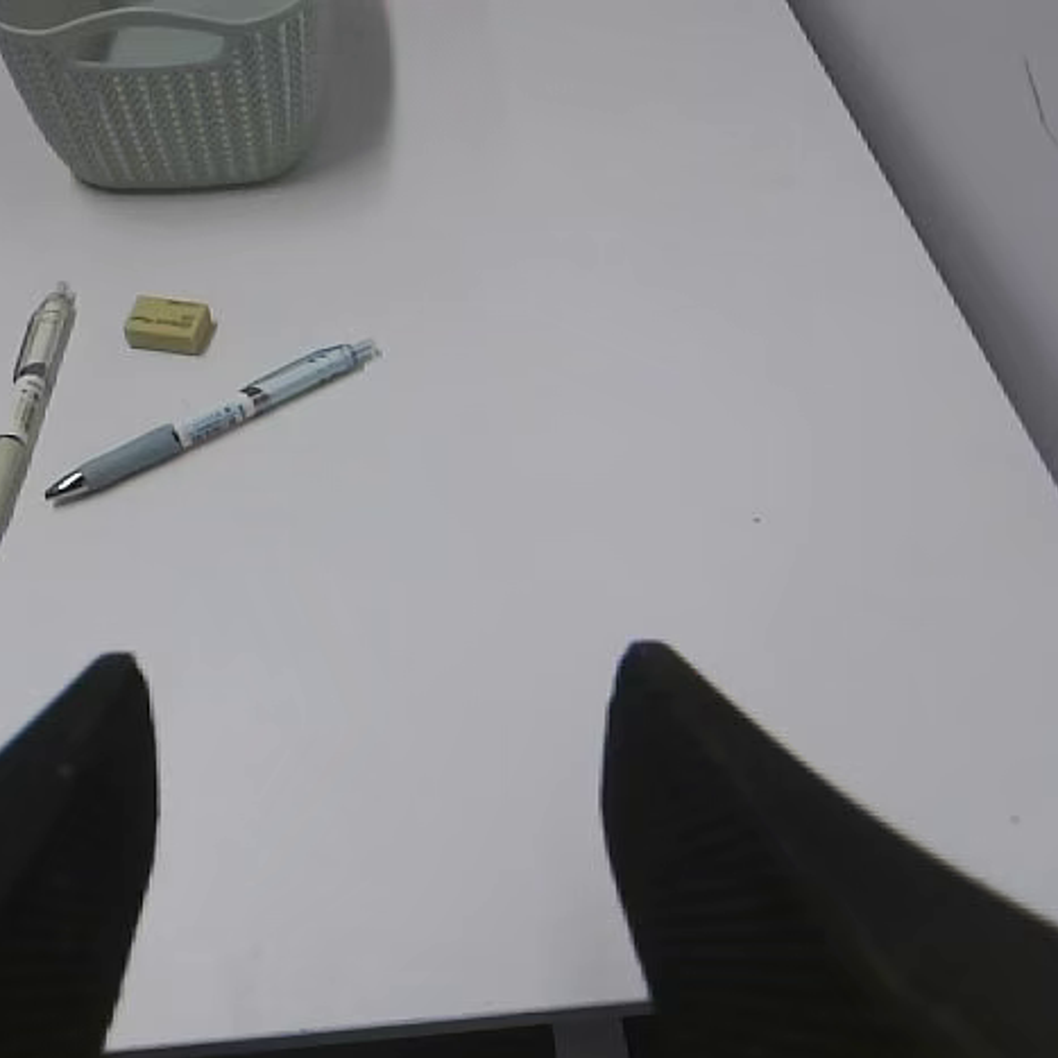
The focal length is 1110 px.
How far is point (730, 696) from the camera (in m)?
0.36
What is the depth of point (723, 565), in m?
0.39
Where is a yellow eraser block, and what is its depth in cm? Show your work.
Position in the image: (159, 322)
Opposite edges: (128, 320), (211, 330)
Apparent span = √((211 - 128)² + (330 - 320)²) = 84 px
Physical span ≈ 3.5 cm
Distance = focal length × physical span / apparent span = 1110 × 3.5 / 84 = 46.2 cm
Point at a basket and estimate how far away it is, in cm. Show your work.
Position in the image: (191, 91)
Opposite edges: (21, 95), (318, 95)
Apparent span = 318 - 21 = 297 px
Physical span ≈ 13.0 cm
Distance = focal length × physical span / apparent span = 1110 × 13.0 / 297 = 48.6 cm
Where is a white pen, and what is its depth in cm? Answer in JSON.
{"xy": [35, 374], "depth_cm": 45.3}
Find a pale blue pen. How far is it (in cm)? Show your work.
Position in the image: (311, 372)
Opposite edges: (47, 499), (372, 343)
Apparent span = √((372 - 47)² + (499 - 343)²) = 361 px
Physical span ≈ 14.4 cm
Distance = focal length × physical span / apparent span = 1110 × 14.4 / 361 = 44.3 cm
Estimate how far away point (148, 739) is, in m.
0.12
